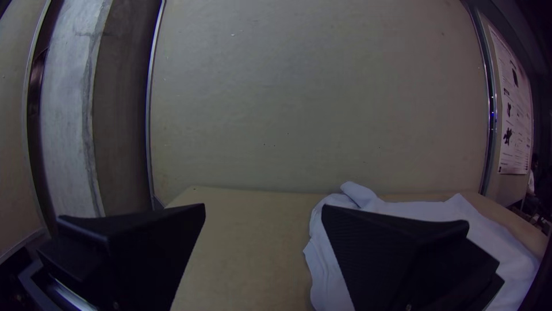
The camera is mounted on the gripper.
Query: Is the surface at 121,157 less than 28 centimetres out from the lens?
Result: No.
Query: What's the depth to the surface at 384,34, in centimetres? Digits only.
Result: 47.4
Query: Estimate the distance from the camera to the surface at 257,38. Use centimetres. Digits only.
Result: 50.8
Query: Is the surface at 180,90 in excess of 130 centimetres from the lens?
Result: No.
Query: Looking at this photo, what's the depth of the surface at 365,71, in centimetres? Digits only.
Result: 50.8
